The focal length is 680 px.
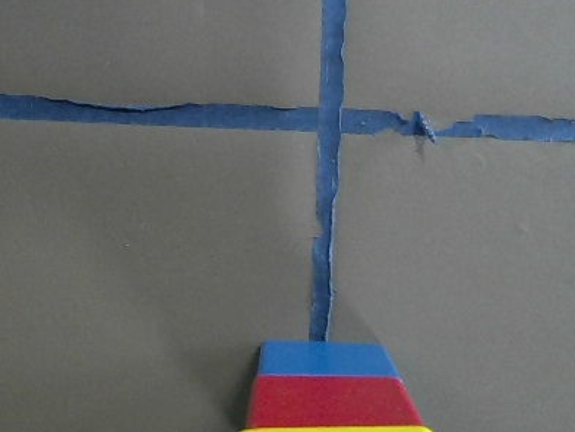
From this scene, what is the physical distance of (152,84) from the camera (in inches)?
10.74

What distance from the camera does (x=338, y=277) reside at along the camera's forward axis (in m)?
0.278

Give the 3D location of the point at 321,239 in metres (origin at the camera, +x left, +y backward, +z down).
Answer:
(-0.014, -0.277, 0.010)

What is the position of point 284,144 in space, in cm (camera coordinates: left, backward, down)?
(0.1, -27.4, -2.9)

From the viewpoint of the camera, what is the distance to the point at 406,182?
0.904ft

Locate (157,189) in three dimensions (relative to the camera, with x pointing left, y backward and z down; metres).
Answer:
(0.053, -0.276, -0.011)

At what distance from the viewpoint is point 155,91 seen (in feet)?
0.896

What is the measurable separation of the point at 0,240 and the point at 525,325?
217 millimetres

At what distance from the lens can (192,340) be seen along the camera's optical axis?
0.917 ft

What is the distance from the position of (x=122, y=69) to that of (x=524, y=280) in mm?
184

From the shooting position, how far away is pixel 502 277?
27.8 centimetres

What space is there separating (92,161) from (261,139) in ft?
0.224

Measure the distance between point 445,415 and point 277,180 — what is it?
0.390 ft

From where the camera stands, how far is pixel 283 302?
0.913 feet

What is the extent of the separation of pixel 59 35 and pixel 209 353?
0.141m

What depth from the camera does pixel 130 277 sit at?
0.911 ft

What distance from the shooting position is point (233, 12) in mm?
271

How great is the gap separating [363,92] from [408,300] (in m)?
0.087
